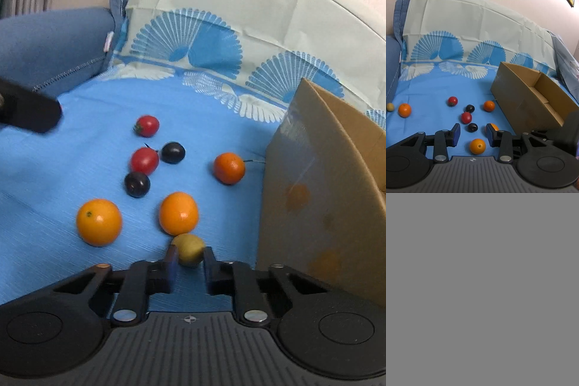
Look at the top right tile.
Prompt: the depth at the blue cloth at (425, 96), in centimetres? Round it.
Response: 33 centimetres

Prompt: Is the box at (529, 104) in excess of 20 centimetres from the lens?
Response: yes

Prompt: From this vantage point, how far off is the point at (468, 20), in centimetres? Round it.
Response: 49 centimetres

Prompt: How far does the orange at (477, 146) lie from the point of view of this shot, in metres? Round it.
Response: 0.23 metres

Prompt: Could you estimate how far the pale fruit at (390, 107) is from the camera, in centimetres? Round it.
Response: 24 centimetres

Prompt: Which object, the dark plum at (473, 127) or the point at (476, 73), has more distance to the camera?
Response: the point at (476, 73)

